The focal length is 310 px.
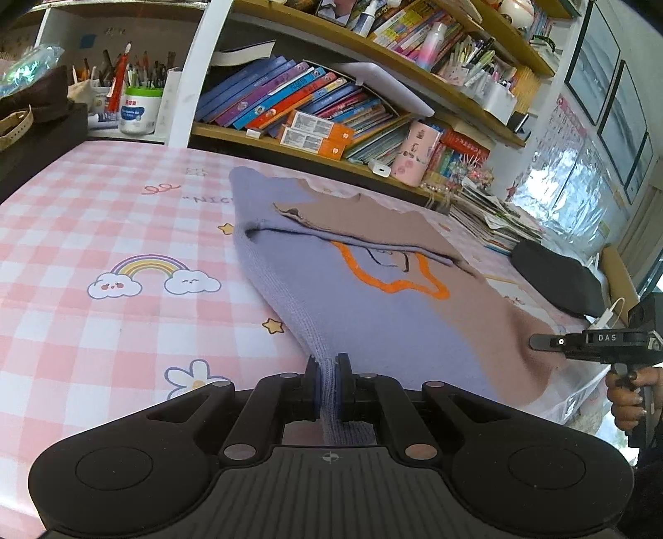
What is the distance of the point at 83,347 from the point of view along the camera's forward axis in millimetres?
140

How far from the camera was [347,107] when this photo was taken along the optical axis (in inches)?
25.82

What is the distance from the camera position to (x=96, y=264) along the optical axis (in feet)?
0.648

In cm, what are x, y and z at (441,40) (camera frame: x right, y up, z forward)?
(27.6, 61.6, 55.8)

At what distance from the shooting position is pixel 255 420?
0.238 ft

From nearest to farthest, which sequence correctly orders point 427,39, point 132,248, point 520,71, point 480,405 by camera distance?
point 480,405 → point 132,248 → point 427,39 → point 520,71

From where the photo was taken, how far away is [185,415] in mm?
79

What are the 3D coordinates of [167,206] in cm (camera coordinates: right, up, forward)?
(-18.9, 9.2, 31.3)

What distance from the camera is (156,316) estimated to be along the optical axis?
187mm

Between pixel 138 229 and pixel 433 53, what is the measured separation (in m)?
0.759

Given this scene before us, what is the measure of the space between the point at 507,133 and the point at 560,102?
0.814 meters

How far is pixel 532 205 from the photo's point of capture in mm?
1450

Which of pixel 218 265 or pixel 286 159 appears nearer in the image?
pixel 218 265

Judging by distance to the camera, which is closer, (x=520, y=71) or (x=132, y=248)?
(x=132, y=248)

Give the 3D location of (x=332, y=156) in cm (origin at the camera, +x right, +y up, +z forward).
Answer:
(0.1, 29.9, 66.9)

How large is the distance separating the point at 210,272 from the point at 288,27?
0.632 meters

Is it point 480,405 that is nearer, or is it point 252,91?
point 480,405

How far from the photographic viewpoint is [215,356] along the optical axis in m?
0.182

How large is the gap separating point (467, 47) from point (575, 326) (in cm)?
75.0

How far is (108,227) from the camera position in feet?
0.788

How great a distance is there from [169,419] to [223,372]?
3.99 inches

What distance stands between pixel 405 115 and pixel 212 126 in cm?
47.6

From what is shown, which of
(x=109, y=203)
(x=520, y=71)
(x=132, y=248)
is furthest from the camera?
(x=520, y=71)
